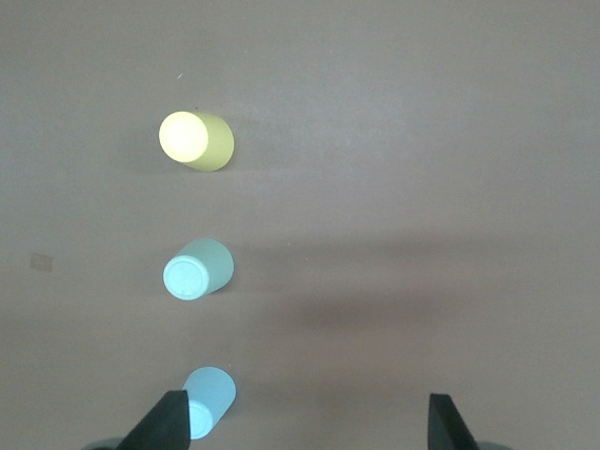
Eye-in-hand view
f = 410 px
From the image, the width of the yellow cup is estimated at 7 cm.
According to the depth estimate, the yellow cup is 46 cm from the camera.
